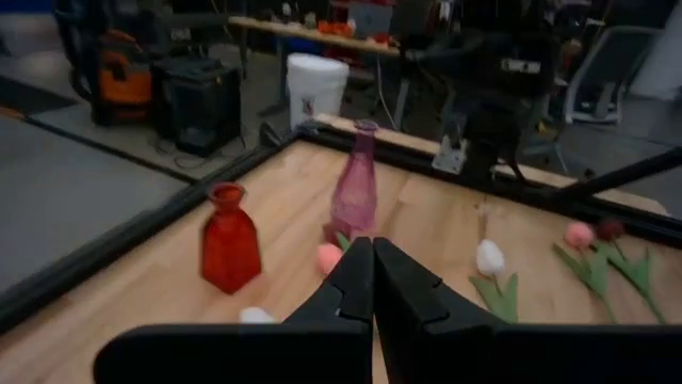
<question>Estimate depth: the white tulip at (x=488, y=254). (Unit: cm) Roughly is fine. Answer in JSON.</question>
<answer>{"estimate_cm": 45}</answer>
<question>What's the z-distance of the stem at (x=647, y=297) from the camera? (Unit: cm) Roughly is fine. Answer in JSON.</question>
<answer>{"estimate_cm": 44}</answer>
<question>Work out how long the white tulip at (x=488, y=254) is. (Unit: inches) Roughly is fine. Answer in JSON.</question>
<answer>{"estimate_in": 2}</answer>
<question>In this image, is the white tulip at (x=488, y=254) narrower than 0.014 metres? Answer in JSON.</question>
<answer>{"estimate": false}</answer>
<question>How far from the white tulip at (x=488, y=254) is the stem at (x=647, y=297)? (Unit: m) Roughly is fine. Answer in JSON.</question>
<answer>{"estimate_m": 0.21}</answer>
